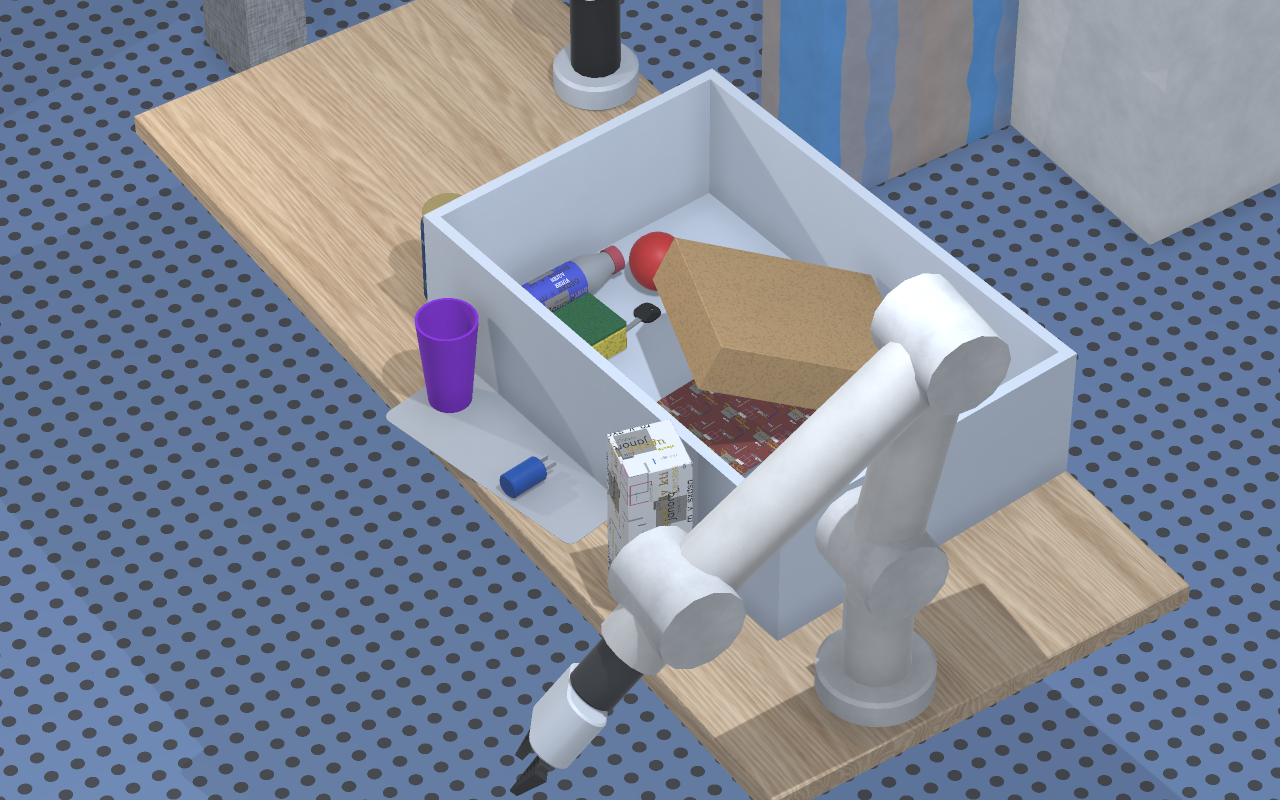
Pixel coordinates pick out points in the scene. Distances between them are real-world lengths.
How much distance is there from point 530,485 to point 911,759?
1.06m

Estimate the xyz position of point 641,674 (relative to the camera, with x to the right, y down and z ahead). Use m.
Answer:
(0.001, 0.261, 4.144)

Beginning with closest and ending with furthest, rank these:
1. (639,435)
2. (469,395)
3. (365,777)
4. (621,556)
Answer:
(621,556) → (639,435) → (469,395) → (365,777)

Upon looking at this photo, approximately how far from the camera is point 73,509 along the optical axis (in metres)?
5.83

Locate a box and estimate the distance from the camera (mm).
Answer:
[767,322], 4593 mm

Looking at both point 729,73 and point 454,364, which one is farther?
point 729,73

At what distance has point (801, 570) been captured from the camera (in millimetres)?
4424

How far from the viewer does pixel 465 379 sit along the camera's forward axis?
4.69 metres

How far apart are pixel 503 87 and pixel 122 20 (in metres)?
1.62

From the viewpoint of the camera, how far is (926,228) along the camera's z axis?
6.24 m

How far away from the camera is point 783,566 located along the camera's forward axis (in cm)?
439.8

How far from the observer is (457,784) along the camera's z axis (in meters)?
5.48

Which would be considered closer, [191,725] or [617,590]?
[617,590]

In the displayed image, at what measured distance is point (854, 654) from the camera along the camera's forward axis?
4.36 m

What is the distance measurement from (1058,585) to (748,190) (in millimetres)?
649

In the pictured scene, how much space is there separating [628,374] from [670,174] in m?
0.28

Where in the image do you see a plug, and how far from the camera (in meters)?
(525, 476), 4.609 meters

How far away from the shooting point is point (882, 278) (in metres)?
4.75

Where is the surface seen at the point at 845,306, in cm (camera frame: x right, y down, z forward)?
(22.0, -10.0, 468.5)
